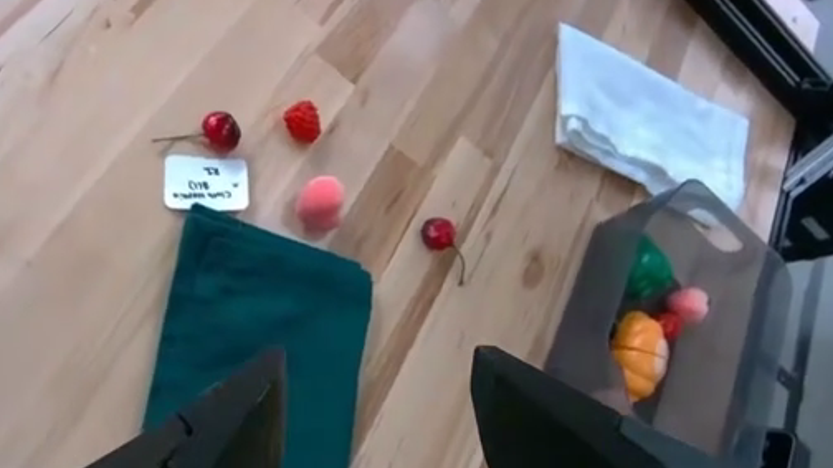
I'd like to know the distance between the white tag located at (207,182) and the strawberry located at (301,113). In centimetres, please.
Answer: 7.7
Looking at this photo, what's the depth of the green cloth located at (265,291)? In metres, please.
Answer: 0.323
